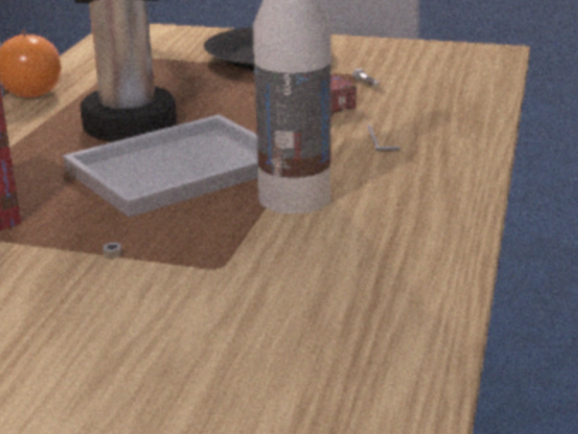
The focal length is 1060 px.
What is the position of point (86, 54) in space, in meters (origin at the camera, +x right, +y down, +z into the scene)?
(-0.298, -0.239, 1.584)

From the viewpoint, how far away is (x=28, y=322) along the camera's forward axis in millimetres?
912

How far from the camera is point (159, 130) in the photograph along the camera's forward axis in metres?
1.281

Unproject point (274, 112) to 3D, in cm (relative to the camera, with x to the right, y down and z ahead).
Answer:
(-1.4, -10.2, 105.2)

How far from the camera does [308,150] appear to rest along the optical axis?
1067 millimetres

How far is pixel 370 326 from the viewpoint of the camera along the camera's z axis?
899 millimetres

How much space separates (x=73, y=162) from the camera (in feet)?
3.857

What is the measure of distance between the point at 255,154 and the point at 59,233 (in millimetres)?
268

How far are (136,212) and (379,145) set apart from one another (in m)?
0.317

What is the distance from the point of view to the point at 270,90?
1.044 metres

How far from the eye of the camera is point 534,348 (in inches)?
89.80

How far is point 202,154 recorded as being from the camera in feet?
4.040

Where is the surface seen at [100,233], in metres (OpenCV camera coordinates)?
(-0.188, 0.016, 1.062)

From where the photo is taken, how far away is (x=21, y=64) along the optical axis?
137.1 centimetres

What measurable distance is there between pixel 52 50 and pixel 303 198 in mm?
488
